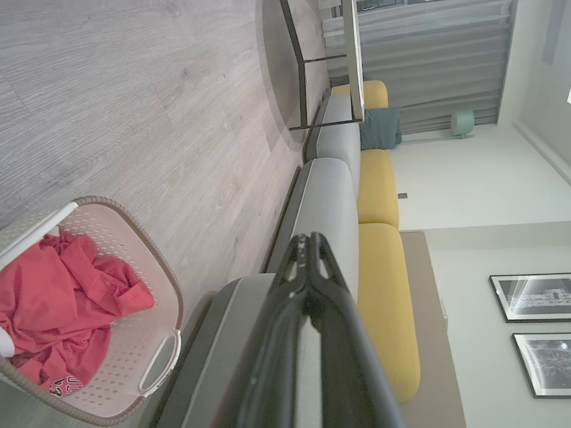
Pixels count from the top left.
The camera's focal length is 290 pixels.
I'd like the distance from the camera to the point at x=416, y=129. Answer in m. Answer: 3.931 m.
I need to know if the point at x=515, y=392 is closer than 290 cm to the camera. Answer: Yes.
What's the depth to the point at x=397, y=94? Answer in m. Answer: 3.733 m.
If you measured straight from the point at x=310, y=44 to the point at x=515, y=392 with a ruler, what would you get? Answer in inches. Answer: 118.9 in.
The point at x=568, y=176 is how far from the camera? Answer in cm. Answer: 252.5 cm.
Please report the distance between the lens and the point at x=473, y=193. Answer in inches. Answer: 106.5 in.
